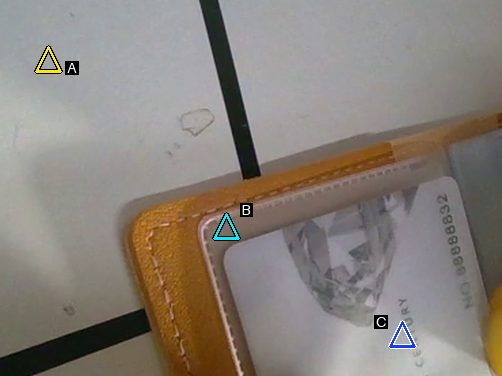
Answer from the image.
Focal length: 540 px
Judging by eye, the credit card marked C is 0.10 m from the camera.
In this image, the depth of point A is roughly 0.08 m.
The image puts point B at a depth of 0.09 m.
